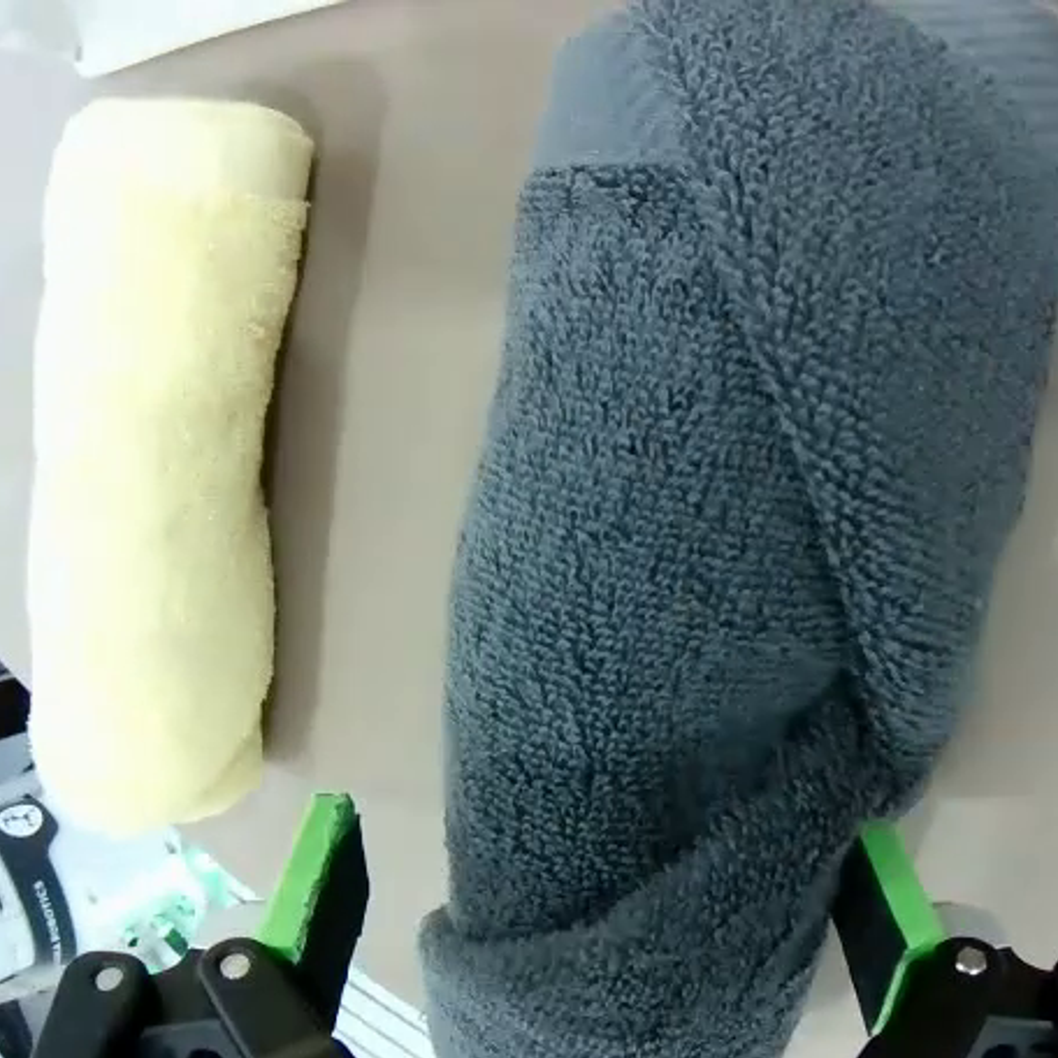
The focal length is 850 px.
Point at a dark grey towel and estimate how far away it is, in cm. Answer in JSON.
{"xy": [743, 534], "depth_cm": 10.6}
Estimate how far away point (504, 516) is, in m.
0.118
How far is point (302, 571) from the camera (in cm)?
25.4
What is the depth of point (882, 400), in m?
0.097
